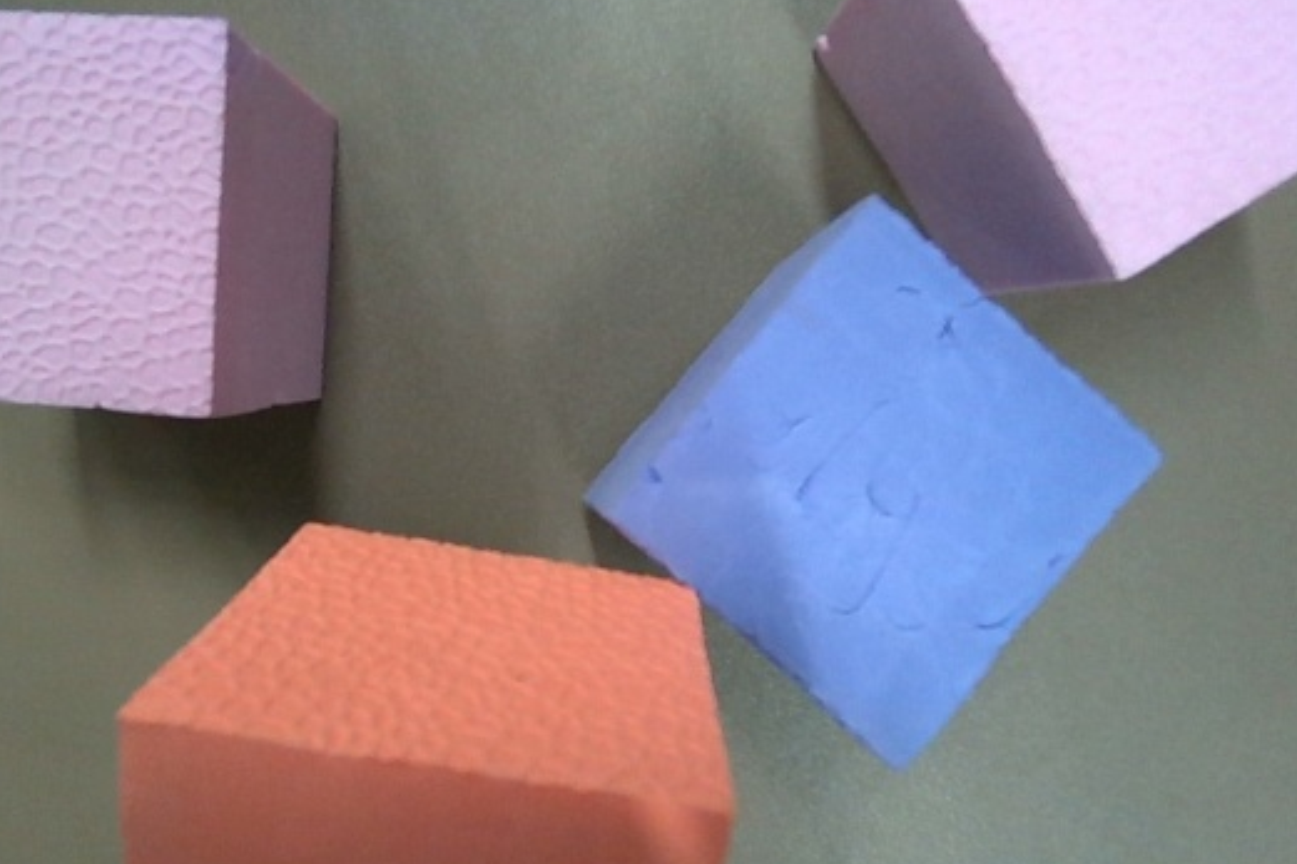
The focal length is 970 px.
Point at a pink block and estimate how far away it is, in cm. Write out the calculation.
Position in the image: (98, 235)
Opposite edges: (85, 406), (100, 15)
Size in the image = √((100 − 85)² + (406 − 15)²) = 391 px
Actual size ≈ 5.9 cm
Distance = focal length × actual size ÷ size in the image = 970 × 5.9 ÷ 391 = 14.6 cm
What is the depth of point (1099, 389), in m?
0.20
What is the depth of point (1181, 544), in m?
0.20
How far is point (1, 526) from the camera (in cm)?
22.2
